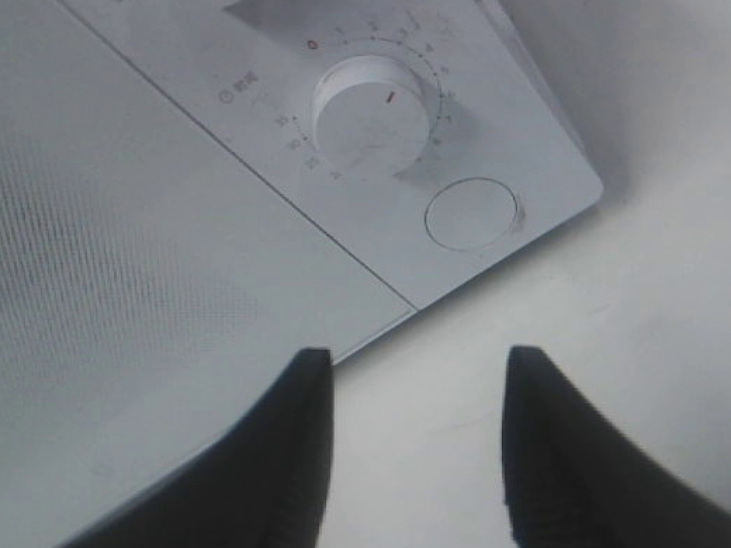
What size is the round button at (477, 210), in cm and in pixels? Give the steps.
Actual span ≈ 3.5 cm
Endpoints: (429, 235), (512, 194)
Span in pixels = √((512 - 429)² + (235 - 194)²) = 93 px
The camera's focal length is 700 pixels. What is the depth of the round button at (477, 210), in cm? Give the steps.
Distance = focal length × actual span / span in pixels = 700 × 3.5 / 93 = 26.3 cm
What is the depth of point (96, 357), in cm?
28.7
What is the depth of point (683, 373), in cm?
22.5
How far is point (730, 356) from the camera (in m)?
0.219
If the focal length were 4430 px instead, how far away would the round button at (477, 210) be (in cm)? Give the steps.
Distance = focal length × actual span / span in pixels = 4430 × 3.5 / 93 = 166.7 cm
